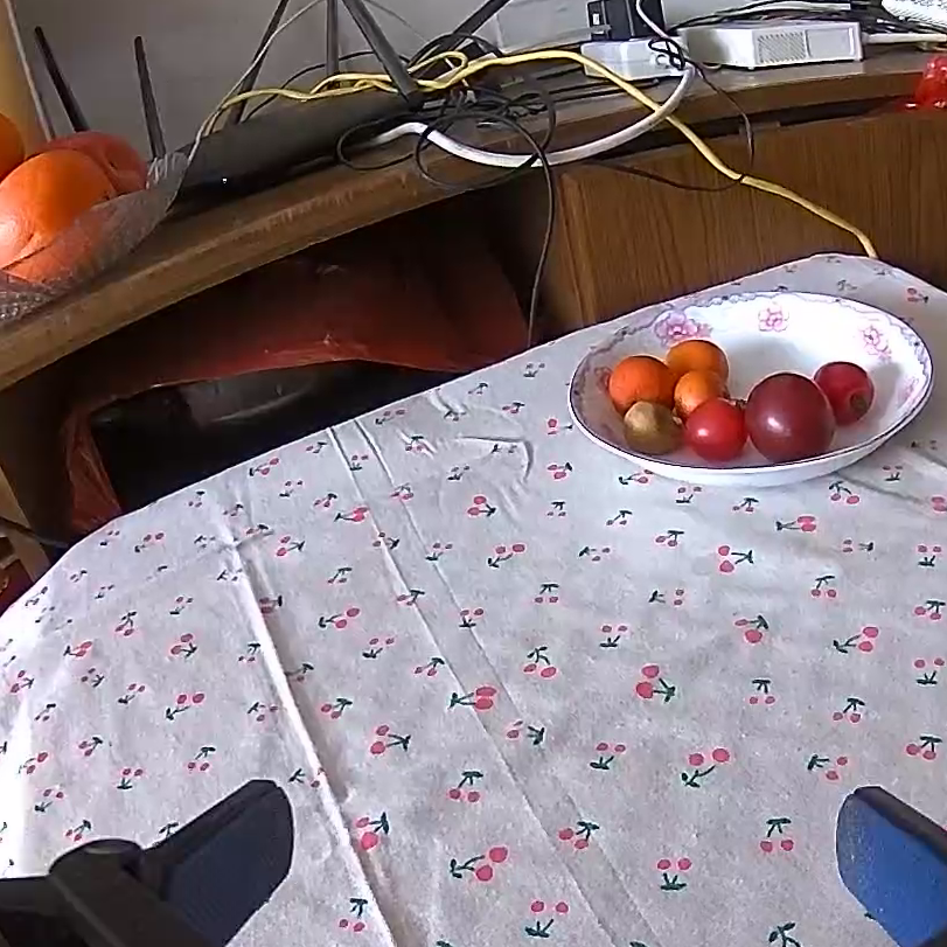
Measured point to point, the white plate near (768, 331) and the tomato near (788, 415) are 5.1 in apart.
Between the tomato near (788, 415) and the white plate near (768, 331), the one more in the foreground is the tomato.
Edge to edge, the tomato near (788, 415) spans 1.5 in.
